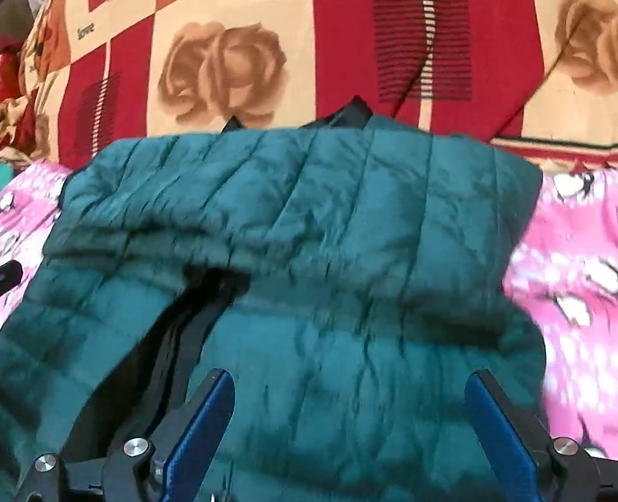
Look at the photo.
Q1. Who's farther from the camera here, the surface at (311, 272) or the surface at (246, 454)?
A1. Of the surface at (311, 272) and the surface at (246, 454), the more distant from the viewpoint is the surface at (311, 272).

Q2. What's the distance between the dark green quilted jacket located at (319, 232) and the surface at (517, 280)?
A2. The dark green quilted jacket located at (319, 232) and the surface at (517, 280) sit about 164 millimetres from each other.

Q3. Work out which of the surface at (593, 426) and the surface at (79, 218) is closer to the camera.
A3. Of the surface at (79, 218) and the surface at (593, 426), the one nearer the lens is the surface at (593, 426).

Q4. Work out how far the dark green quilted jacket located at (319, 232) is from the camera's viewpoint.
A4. The distance from the camera to the dark green quilted jacket located at (319, 232) is 224 millimetres.

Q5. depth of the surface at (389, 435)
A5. The estimated depth of the surface at (389, 435) from the camera is 150 millimetres.

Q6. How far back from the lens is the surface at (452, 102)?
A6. Seen from the camera, the surface at (452, 102) lies at a depth of 333 millimetres.

